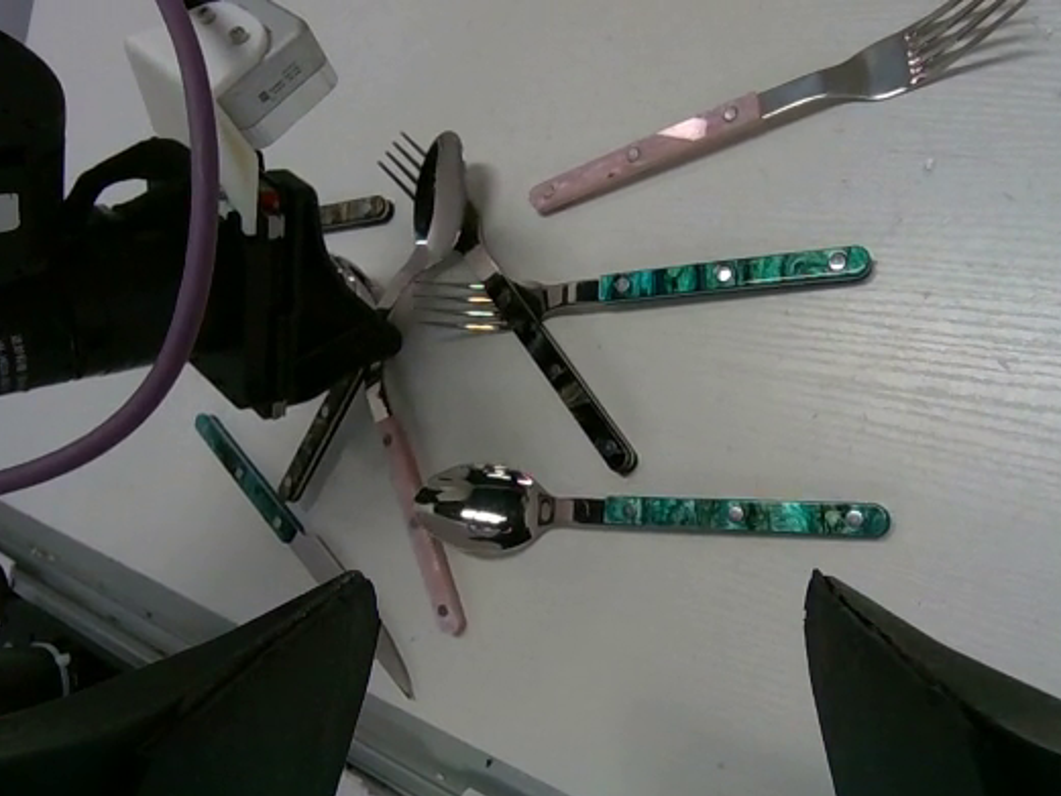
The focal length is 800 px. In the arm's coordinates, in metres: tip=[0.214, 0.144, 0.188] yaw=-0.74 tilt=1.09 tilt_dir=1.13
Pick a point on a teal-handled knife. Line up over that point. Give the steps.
Teal-handled knife: at (308, 548)
Spot straight below the gripper: (835, 595)
Offset right in the image: about -0.290 m
Offset up in the image: about 0.024 m
Image right, in the arm's axes = (cos(yaw), sin(yaw)) = (cos(-0.74), sin(-0.74)) = (0.738, -0.674)
Image up, in the arm's axes = (-sin(yaw), cos(yaw)) = (0.674, 0.738)
Move = offset right * image right + offset up * image up = -0.290 * (0.738, -0.674) + 0.024 * (0.674, 0.738) = (-0.198, 0.213) m
New position = tip + move = (0.214, 0.144) + (-0.198, 0.213) = (0.016, 0.357) m
Distance to move = sqrt((-0.198)^2 + 0.213^2) = 0.291 m
Lined up to begin with (within 0.02 m)? 0.291 >= 0.02, so no
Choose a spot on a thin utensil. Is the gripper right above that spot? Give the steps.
Thin utensil: at (489, 509)
Spot straight below the gripper: (835, 595)
Offset right in the image: about -0.150 m
Offset up in the image: about 0.037 m
Image right, in the arm's axes = (cos(yaw), sin(yaw)) = (cos(-0.74), sin(-0.74)) = (0.738, -0.674)
Image up, in the arm's axes = (-sin(yaw), cos(yaw)) = (0.674, 0.738)
Move = offset right * image right + offset up * image up = -0.150 * (0.738, -0.674) + 0.037 * (0.674, 0.738) = (-0.086, 0.128) m
New position = tip + move = (0.214, 0.144) + (-0.086, 0.128) = (0.128, 0.272) m
Distance to move = sqrt((-0.086)^2 + 0.128^2) = 0.154 m
Lined up (within 0.02 m)? 0.154 >= 0.02, so no
